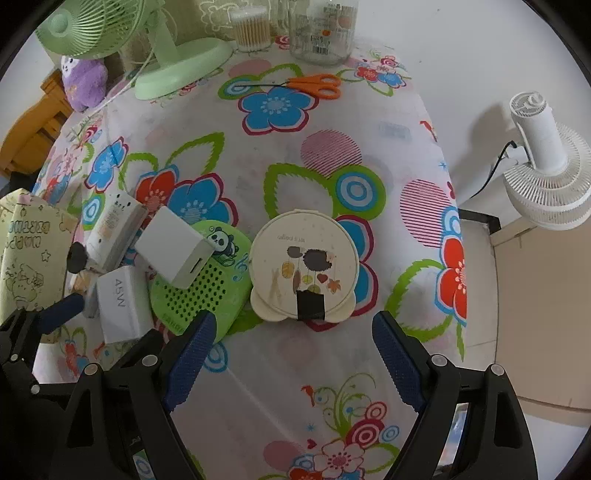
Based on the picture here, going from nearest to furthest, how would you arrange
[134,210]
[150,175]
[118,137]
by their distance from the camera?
[134,210], [150,175], [118,137]

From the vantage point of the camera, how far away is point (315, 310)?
5.58 inches

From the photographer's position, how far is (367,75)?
0.221 m

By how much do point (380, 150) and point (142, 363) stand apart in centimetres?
23.0

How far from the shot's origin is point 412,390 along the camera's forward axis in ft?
0.212

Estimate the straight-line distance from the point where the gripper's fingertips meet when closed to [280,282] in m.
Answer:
0.025

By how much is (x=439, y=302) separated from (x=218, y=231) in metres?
0.180

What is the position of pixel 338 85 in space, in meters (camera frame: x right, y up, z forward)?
(0.054, 0.199, 0.213)

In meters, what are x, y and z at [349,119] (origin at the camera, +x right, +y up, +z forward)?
(0.056, 0.135, 0.197)

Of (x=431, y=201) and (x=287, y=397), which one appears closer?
(x=287, y=397)

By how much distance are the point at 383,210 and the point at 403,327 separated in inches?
3.64

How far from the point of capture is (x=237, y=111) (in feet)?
0.671

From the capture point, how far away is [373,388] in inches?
5.39

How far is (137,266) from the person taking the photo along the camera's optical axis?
166 millimetres

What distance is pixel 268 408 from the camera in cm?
13.6

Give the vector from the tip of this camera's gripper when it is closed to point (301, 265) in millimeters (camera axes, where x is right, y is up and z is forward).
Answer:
(4, 28, 19)

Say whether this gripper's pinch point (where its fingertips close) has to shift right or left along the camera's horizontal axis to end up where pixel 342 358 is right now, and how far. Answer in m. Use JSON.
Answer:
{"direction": "right", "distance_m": 0.033}

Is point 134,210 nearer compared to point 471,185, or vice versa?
point 134,210

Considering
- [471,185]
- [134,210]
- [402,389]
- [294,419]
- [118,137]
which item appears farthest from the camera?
[471,185]

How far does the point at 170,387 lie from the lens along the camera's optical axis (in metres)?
0.061

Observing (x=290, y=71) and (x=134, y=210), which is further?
(x=290, y=71)

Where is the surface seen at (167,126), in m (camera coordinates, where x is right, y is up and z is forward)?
(-0.149, 0.149, 0.207)

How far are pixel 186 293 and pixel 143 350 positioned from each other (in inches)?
2.21

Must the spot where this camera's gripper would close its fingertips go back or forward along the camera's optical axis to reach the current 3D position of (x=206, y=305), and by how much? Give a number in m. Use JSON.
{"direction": "forward", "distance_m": 0.020}

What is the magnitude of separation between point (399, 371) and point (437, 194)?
0.545 ft

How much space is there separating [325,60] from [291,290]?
281 mm

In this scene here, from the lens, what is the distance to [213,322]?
0.366 ft
